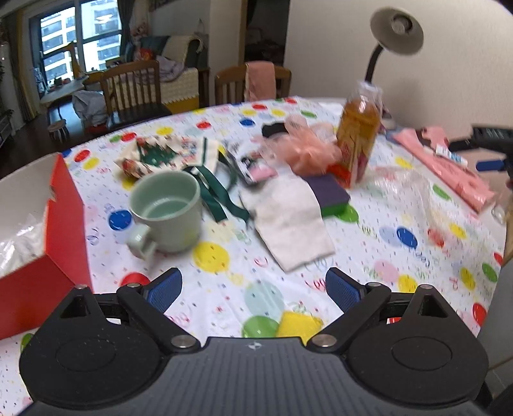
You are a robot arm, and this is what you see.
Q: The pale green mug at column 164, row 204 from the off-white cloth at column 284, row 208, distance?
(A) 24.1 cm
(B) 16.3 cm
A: B
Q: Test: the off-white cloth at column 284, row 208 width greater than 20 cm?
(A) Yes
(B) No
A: B
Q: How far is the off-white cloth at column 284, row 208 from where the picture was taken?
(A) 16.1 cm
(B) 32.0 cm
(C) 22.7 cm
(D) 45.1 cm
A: B
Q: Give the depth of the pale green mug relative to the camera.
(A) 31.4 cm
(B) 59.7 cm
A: A
